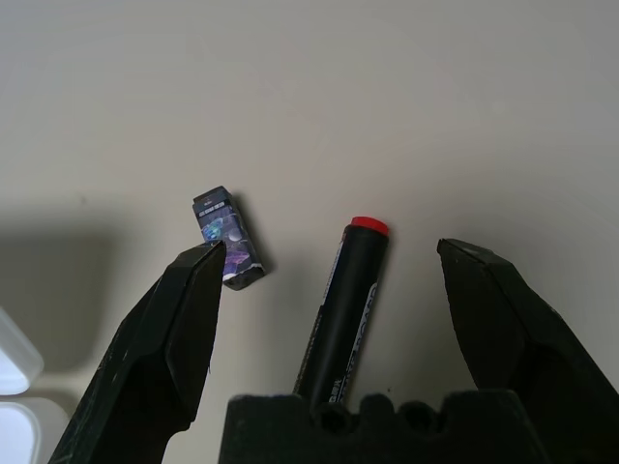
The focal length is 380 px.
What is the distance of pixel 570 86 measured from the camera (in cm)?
16.4

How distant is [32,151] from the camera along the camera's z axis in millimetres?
204

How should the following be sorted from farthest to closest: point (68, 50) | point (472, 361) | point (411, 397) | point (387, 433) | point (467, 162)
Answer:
point (68, 50) > point (467, 162) > point (411, 397) > point (472, 361) > point (387, 433)

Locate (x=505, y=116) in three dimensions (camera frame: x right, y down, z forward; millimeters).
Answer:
(88, -50, 164)

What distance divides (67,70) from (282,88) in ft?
0.437

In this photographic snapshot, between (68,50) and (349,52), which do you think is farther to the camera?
(68,50)

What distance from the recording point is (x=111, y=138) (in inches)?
7.79

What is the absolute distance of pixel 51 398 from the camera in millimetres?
155

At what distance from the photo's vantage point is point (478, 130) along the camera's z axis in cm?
16.4

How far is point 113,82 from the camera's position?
0.691ft

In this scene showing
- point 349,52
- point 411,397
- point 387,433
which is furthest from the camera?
point 349,52

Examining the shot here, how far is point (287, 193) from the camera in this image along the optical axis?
0.170 metres

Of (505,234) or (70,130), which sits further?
(70,130)

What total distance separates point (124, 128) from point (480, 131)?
0.175 m

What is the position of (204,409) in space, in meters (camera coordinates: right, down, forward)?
(-0.038, 0.068, 0.146)

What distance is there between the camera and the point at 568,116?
16.0cm

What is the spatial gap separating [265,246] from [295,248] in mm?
13

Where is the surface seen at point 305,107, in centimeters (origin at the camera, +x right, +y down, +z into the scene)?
(0.1, -6.0, 18.4)

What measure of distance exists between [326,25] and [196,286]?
166 millimetres

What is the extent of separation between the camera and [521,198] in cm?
15.1

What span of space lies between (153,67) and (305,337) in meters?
0.169

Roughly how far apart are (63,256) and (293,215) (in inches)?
4.43

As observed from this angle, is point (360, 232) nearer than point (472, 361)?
No
